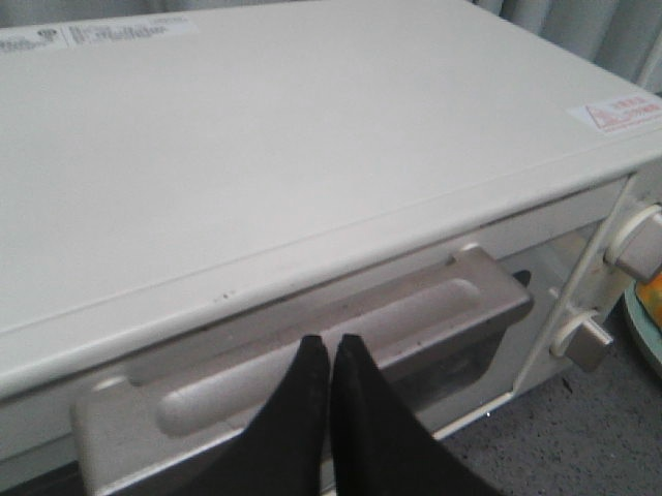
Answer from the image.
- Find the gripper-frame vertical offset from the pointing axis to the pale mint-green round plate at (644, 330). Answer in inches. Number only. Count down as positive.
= 5.3
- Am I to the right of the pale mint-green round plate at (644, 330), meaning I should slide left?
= no
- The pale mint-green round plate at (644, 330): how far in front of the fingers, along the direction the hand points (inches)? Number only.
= 9.2
